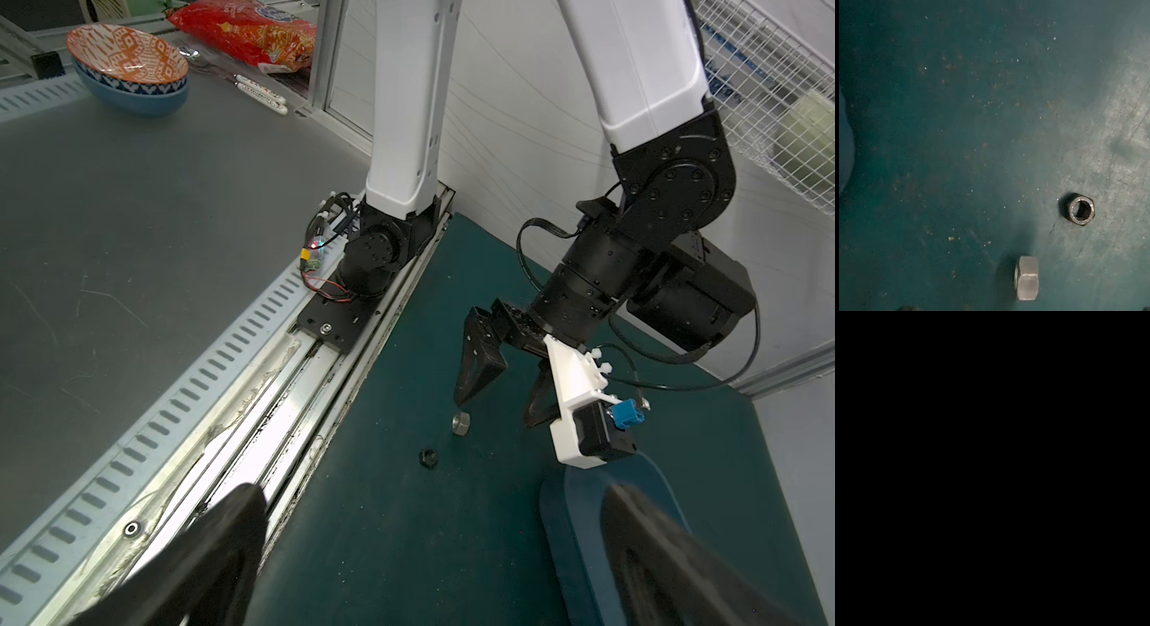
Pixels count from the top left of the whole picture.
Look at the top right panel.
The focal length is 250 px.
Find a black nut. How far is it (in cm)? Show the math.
Pixel: (1078, 211)
Edges: (1065, 203), (1094, 216)
Apparent size = √((1094 - 1065)² + (216 - 203)²) = 32 px
Actual size ≈ 2.0 cm
Depth = focal length × actual size / apparent size = 250 × 2.0 / 32 = 15.6 cm
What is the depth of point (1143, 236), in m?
0.175
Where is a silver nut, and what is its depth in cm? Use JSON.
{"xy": [1027, 284], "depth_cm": 14.2}
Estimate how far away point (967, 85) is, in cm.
15.6
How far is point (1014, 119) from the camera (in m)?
0.160
